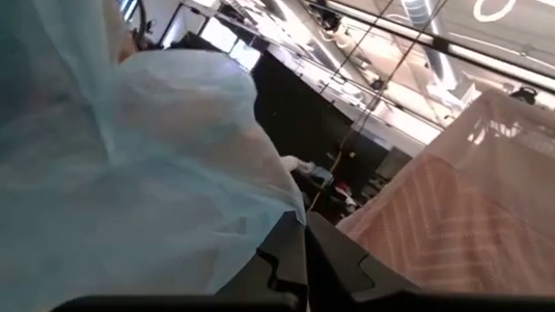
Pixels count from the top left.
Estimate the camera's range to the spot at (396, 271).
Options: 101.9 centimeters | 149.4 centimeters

101.9 centimeters

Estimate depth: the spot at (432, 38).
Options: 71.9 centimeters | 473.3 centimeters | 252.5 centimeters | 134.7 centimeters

252.5 centimeters

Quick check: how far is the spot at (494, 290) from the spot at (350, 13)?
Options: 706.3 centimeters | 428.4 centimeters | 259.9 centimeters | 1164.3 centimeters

259.9 centimeters

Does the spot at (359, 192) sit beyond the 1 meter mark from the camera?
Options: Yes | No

Yes

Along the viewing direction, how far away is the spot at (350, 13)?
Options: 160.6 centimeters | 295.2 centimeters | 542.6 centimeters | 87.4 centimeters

295.2 centimeters

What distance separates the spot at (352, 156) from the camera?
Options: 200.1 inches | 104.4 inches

104.4 inches

